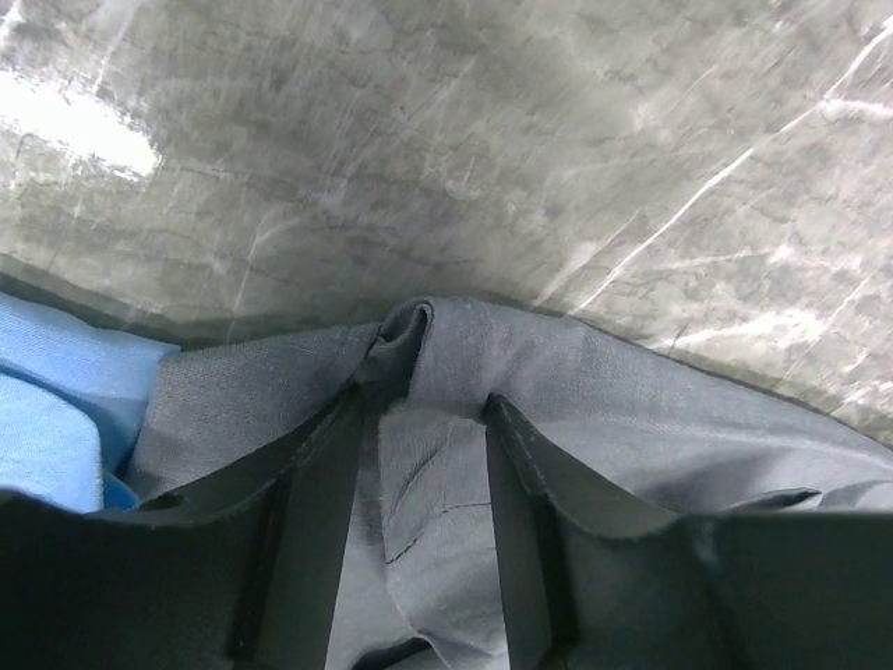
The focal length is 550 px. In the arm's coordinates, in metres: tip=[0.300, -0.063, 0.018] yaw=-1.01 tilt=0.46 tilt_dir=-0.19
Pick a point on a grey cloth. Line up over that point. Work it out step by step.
Grey cloth: at (692, 440)
Spot straight below the gripper: (420, 398)
Error right in the image ≈ 0.098 m
Error up in the image ≈ -0.038 m
Image right, in the arm's axes = (cos(yaw), sin(yaw)) = (cos(-1.01), sin(-1.01)) = (0.532, -0.847)
Image up, in the arm's axes = (-sin(yaw), cos(yaw)) = (0.847, 0.532)
Move = error right * image right + error up * image up = 0.098 * (0.532, -0.847) + (-0.038) * (0.847, 0.532) = (0.020, -0.103) m
Target = tip + move = (0.300, -0.063) + (0.020, -0.103) = (0.320, -0.166) m
Length of the move = sqrt(0.020^2 + (-0.103)^2) = 0.105 m
Lined up to begin with (within 0.02 m)? 0.105 >= 0.02, so no
